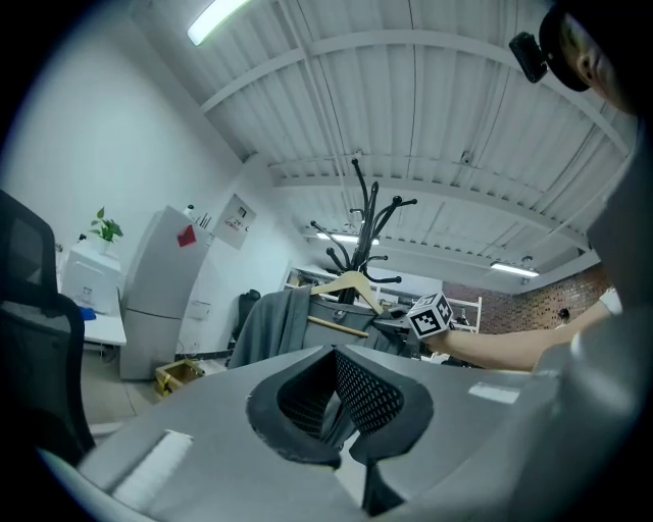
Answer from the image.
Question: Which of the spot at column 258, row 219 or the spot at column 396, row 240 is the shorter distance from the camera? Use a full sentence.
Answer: In the depth comparison of the spot at column 258, row 219 and the spot at column 396, row 240, the closer one is the spot at column 258, row 219.

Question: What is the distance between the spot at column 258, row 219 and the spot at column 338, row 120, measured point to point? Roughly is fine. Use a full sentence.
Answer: The spot at column 338, row 120 lies at a distance from the spot at column 258, row 219 of about 1.7 meters.

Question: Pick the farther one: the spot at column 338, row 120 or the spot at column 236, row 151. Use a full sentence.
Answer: Comparing the spot at column 236, row 151 and the spot at column 338, row 120, the more distant object is the spot at column 236, row 151.

